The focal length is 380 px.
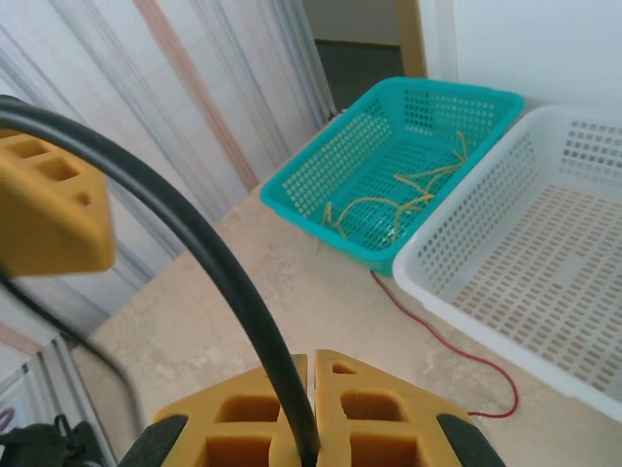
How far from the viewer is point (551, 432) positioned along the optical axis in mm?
372

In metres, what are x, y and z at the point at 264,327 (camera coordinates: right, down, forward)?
(-0.006, 0.014, 0.054)

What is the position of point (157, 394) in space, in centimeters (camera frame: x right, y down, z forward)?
(-21.9, 23.7, 55.2)

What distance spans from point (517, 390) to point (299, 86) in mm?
716

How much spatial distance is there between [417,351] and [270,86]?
61.0 cm

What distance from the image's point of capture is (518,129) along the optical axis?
0.507 m

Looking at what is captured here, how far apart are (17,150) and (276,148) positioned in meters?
0.786

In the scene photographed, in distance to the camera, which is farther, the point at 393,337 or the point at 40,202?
the point at 393,337

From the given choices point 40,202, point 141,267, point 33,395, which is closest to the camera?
point 40,202

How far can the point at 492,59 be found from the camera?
62.6 centimetres

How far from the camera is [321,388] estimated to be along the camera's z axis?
2.84 inches

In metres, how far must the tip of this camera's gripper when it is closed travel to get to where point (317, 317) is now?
0.462

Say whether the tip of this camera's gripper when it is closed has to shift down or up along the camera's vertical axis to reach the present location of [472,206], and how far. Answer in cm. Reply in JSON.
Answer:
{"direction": "up", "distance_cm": 6.5}

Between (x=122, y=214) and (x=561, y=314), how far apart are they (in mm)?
701

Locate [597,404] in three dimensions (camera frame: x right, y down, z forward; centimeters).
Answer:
(22.0, 13.2, 29.0)

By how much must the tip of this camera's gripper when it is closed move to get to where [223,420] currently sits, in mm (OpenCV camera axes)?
(-16, -1, -28)

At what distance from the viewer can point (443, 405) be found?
0.066 metres

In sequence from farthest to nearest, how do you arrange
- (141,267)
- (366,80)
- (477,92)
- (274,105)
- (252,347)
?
1. (366,80)
2. (274,105)
3. (141,267)
4. (477,92)
5. (252,347)

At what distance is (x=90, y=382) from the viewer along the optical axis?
609 millimetres

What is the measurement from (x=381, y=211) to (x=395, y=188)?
5.6 cm

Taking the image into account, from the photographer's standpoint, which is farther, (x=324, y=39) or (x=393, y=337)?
(x=324, y=39)

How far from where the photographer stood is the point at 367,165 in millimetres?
714

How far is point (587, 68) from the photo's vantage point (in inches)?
20.90

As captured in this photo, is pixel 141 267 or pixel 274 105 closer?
pixel 141 267

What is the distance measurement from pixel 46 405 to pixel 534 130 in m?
0.842

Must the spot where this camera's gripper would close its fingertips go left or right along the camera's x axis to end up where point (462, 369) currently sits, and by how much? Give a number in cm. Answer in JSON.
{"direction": "right", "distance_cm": 17.5}

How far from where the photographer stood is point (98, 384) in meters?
0.600
